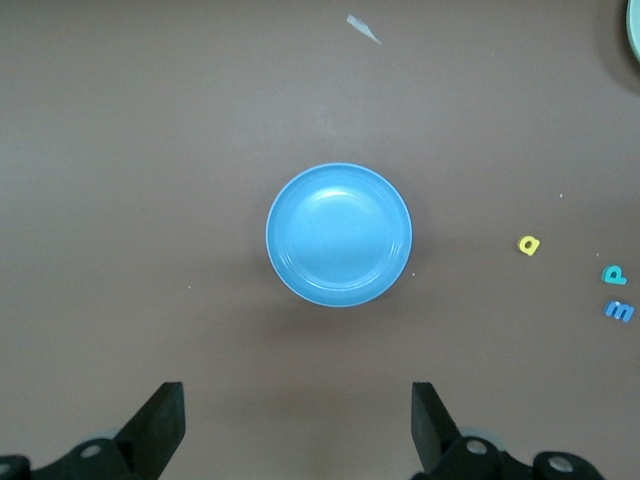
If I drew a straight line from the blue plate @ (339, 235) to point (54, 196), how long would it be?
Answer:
410 millimetres
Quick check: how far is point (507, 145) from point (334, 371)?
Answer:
407 millimetres
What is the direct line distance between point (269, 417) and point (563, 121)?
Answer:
602 millimetres
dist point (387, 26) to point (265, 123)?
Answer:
204 millimetres
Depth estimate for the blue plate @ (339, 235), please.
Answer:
546 millimetres
